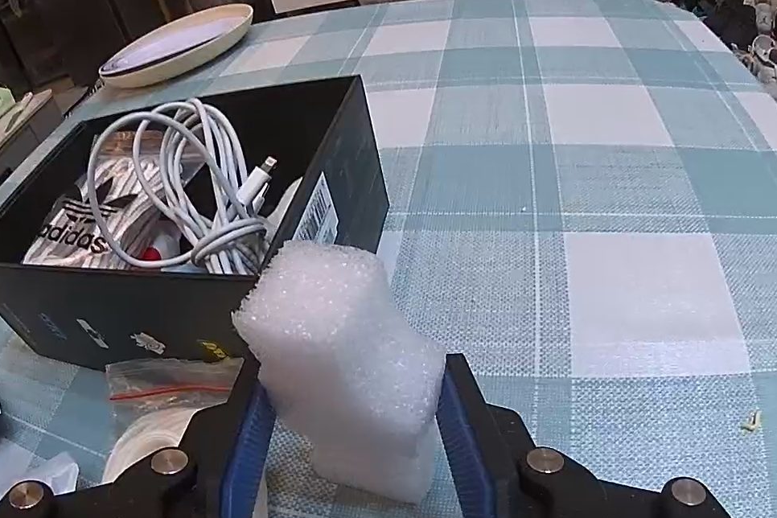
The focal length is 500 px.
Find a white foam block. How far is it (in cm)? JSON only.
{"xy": [351, 378], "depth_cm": 10.1}
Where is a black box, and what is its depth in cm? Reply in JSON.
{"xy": [88, 316], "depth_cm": 16.9}
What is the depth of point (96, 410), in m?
0.20
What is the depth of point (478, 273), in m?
0.21
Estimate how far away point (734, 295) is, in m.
0.16
